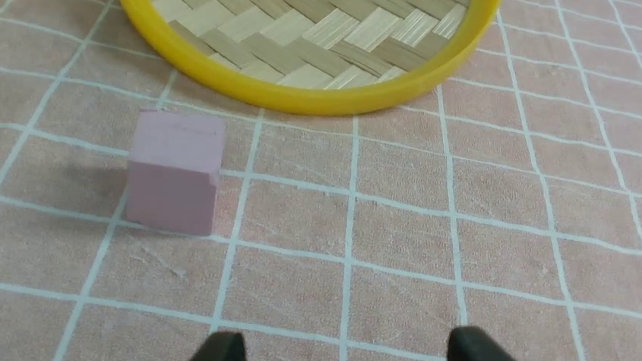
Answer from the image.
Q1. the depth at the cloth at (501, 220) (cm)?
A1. Approx. 32.3 cm.

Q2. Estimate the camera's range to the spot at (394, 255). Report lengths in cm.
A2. Approx. 29.4 cm.

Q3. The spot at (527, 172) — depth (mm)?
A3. Approx. 355 mm.

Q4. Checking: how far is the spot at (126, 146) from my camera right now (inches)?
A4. Approx. 12.4 in.

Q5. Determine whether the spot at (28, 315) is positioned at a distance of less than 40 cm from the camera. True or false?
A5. True.

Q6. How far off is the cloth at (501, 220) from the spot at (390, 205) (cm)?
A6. Approx. 5.3 cm.

